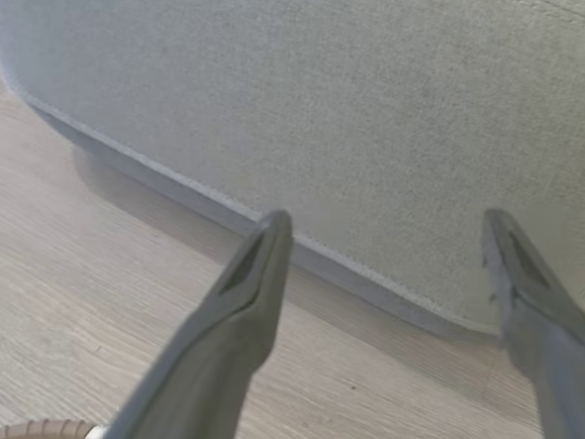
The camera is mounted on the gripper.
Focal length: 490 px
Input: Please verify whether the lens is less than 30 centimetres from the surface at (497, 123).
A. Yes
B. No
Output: A
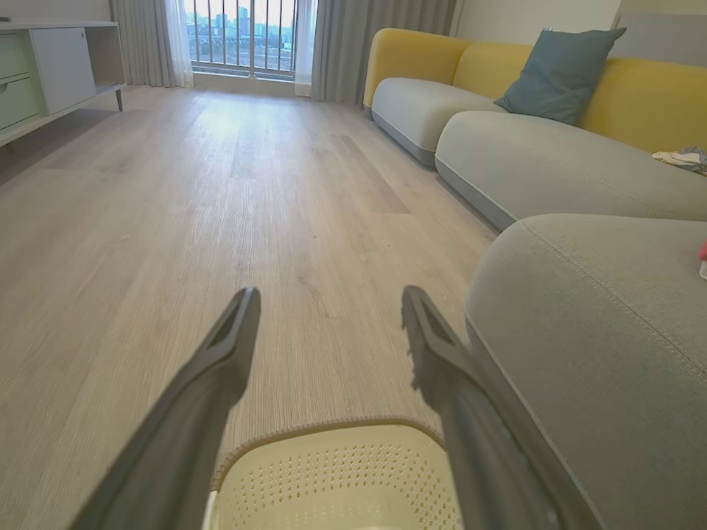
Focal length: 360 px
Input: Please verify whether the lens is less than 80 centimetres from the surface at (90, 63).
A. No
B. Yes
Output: A
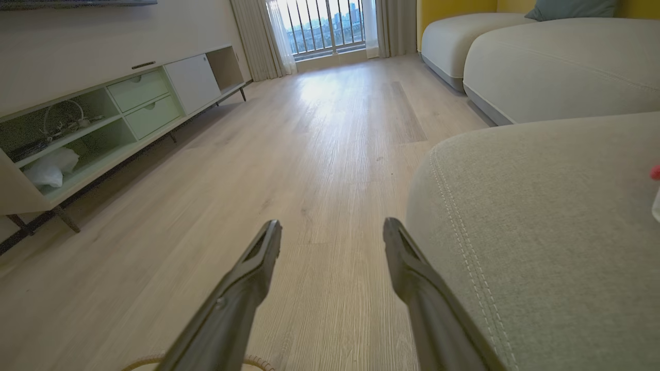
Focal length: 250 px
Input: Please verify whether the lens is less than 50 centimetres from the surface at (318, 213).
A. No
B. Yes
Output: A
